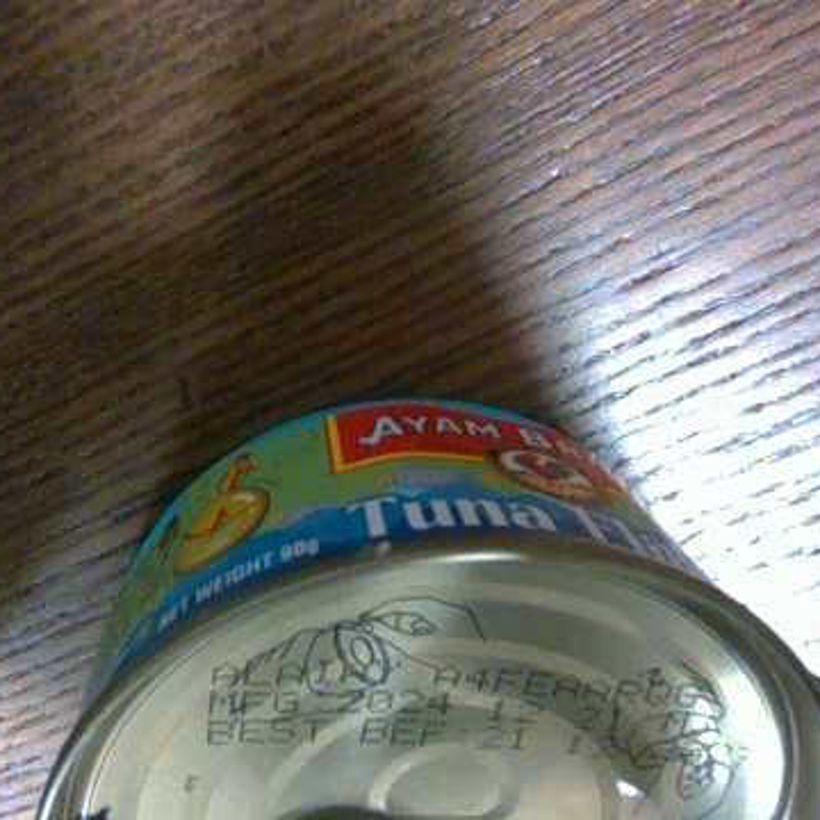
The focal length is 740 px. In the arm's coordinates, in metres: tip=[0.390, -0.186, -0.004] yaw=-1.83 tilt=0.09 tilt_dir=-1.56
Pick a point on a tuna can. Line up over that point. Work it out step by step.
Tuna can: at (424, 638)
Going straight down, the gripper lands at: (325, 644)
Error right in the image ≈ 0.006 m
Error up in the image ≈ 0.029 m
Image right, in the arm's axes = (cos(yaw), sin(yaw)) = (cos(-1.83), sin(-1.83)) = (-0.256, -0.967)
Image up, in the arm's axes = (-sin(yaw), cos(yaw)) = (0.967, -0.256)
Move = error right × image right + error up × image up = 0.006 × (-0.256, -0.967) + 0.029 × (0.967, -0.256) = (0.027, -0.013) m
New position = tip + move = (0.390, -0.186) + (0.027, -0.013) = (0.417, -0.199) m
Distance to move = √(0.027² + (-0.013)²) = 0.030 m
Lined up before moving (within 0.02 m)? 0.030 ≥ 0.02, so no
